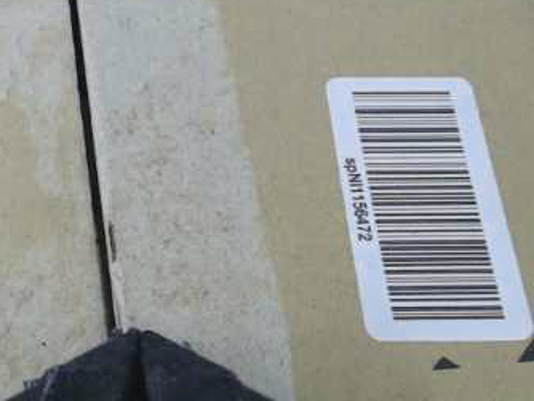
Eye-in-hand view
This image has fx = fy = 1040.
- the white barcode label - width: 3.0cm
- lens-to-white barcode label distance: 19.2cm
